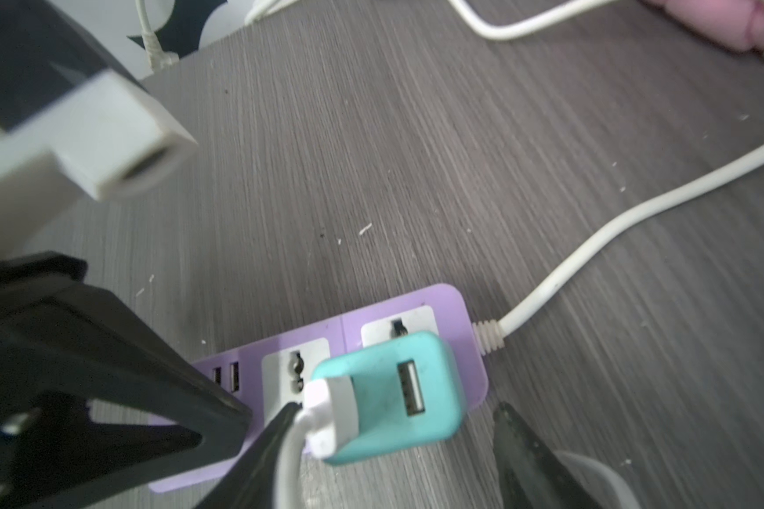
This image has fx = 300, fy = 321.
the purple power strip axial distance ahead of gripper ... 4 centimetres
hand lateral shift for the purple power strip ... Left 3 centimetres
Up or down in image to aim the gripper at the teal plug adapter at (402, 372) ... Up
